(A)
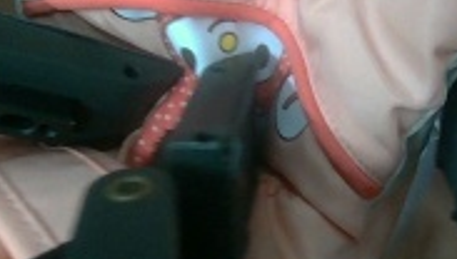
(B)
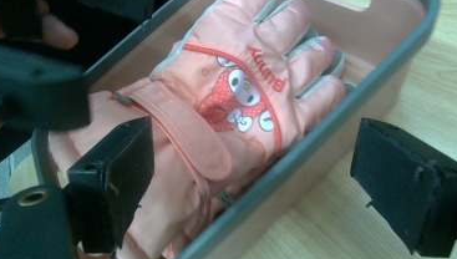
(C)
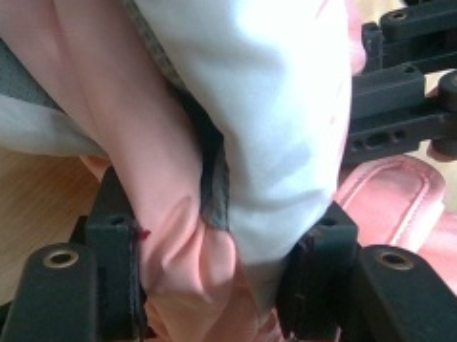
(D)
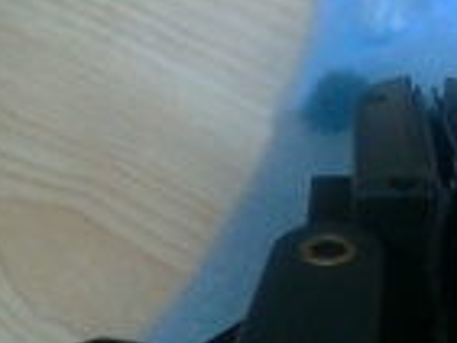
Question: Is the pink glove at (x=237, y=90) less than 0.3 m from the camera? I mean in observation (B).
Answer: Yes.

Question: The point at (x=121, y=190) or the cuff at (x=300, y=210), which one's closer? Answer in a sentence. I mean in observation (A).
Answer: That would be the point at (x=121, y=190).

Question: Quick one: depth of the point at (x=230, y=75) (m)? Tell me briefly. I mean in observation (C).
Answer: Depth: 0.059 m.

